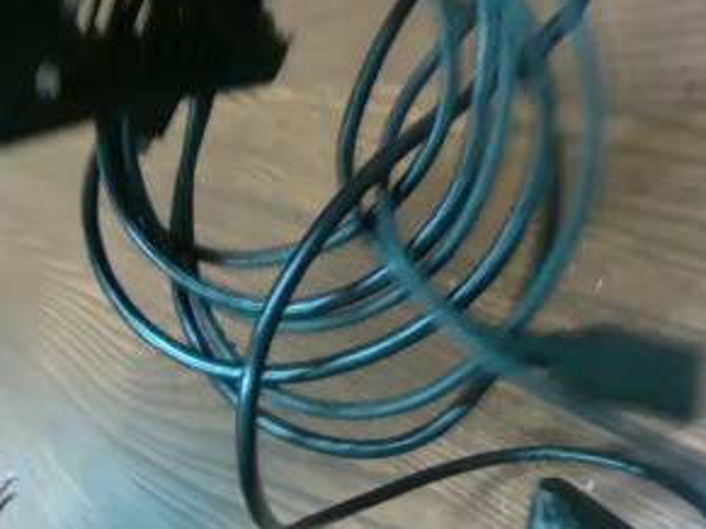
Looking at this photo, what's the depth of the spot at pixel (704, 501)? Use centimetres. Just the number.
25.0
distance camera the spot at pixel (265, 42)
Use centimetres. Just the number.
20.5
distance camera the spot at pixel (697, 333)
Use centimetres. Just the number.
26.6
